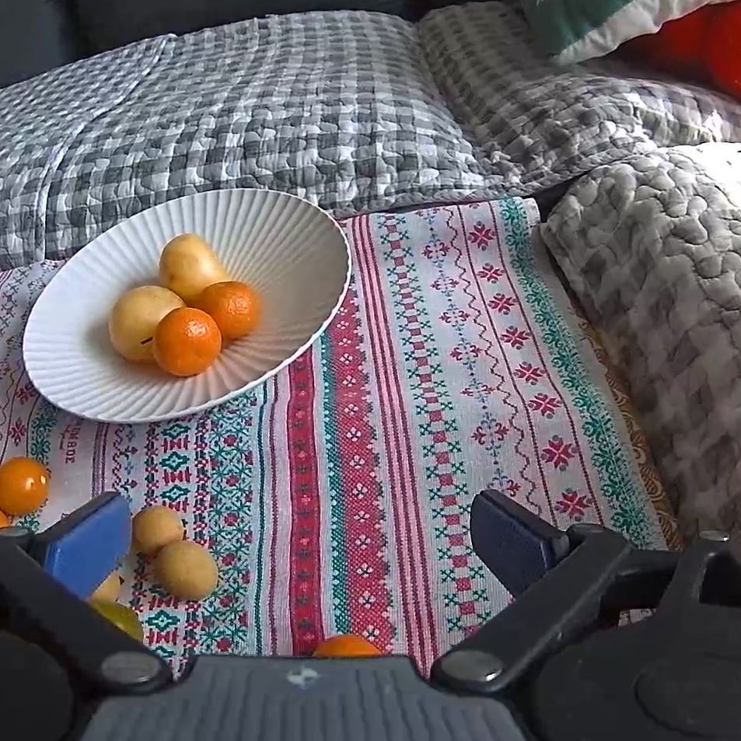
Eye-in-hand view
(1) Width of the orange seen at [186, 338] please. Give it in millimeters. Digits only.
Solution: 36
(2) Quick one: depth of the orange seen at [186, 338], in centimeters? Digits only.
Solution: 30.3
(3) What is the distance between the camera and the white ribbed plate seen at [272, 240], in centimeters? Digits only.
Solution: 38.0
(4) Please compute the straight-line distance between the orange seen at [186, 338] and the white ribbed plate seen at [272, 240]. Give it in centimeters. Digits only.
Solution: 11.2
